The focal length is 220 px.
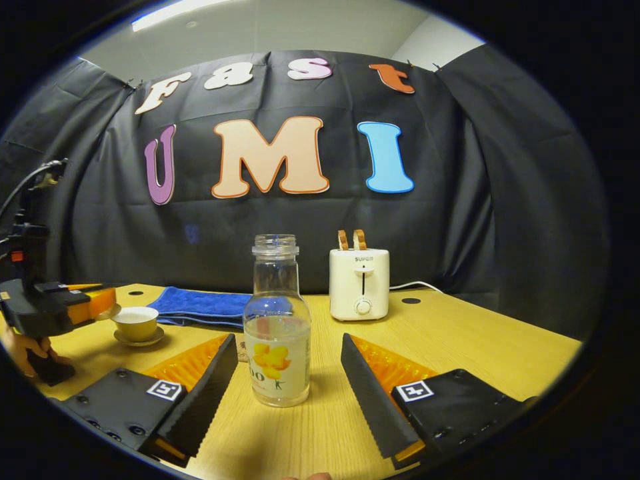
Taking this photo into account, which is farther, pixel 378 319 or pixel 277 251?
pixel 378 319

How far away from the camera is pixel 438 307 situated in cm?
45.5

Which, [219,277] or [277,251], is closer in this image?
[277,251]

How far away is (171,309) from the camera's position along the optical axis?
1.114 feet

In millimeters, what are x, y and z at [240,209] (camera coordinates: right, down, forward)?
(-236, -107, 594)

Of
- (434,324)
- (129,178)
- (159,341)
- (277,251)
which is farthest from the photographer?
(129,178)

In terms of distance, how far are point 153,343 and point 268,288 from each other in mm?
264

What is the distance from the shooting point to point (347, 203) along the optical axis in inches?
24.00

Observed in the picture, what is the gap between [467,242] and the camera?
2.052 feet

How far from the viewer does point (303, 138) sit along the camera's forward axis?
23.09 inches

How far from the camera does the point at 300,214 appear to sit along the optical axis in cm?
60.5

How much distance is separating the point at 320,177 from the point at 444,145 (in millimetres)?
503

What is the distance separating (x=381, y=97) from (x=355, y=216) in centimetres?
55.6

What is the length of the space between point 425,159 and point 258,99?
0.627m

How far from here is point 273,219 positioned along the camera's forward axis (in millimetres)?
602

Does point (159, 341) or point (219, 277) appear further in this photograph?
point (219, 277)

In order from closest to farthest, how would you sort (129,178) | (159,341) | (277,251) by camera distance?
(277,251) < (159,341) < (129,178)

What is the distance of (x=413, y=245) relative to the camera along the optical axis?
625 mm

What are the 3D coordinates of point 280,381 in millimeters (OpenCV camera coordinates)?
(-30, 138, 142)

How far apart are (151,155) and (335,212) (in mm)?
715

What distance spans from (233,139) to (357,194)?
1.449 ft

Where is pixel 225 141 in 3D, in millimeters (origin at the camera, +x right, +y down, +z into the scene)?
(-296, -368, 567)

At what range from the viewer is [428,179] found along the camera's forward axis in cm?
61.3
